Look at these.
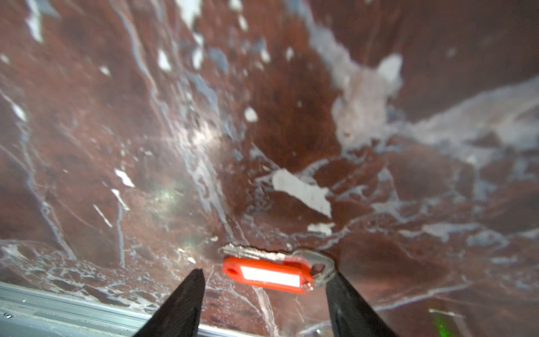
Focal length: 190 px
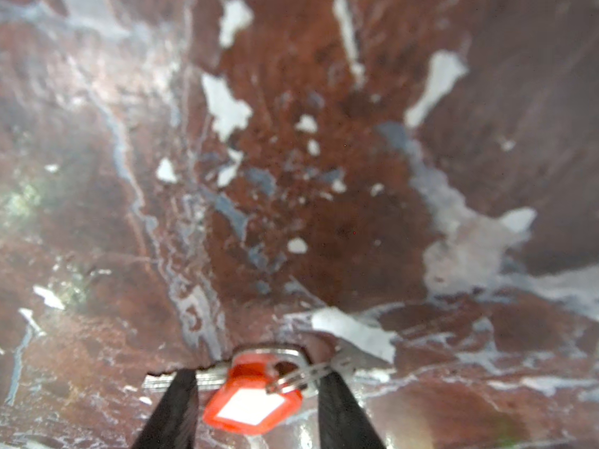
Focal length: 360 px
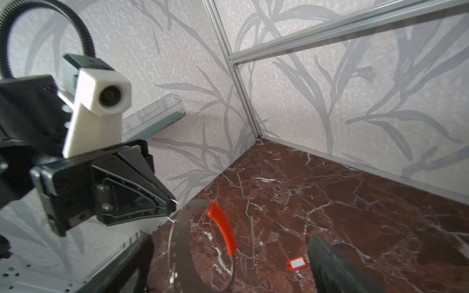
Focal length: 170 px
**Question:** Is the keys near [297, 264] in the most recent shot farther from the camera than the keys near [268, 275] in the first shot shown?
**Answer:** yes

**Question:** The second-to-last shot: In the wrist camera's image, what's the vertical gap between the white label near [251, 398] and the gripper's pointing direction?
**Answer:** down by 0.3 in

